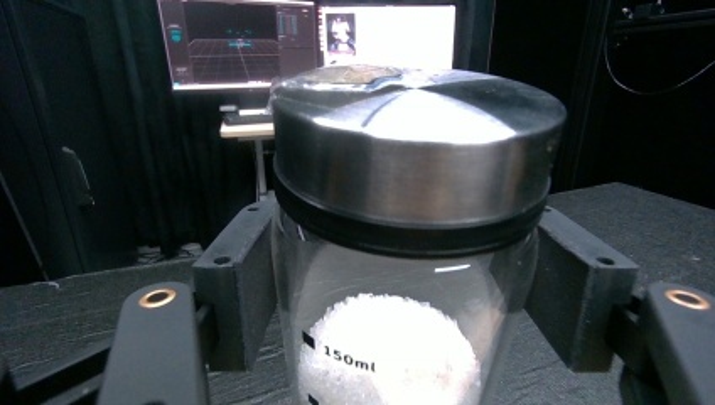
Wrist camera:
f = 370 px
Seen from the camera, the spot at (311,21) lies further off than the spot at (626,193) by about 1.58 metres.
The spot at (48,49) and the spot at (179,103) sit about 0.72 metres from each other.
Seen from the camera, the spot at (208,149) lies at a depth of 2.17 metres.
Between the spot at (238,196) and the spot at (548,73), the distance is 1.82 metres.
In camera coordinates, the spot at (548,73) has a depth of 1.15 metres.
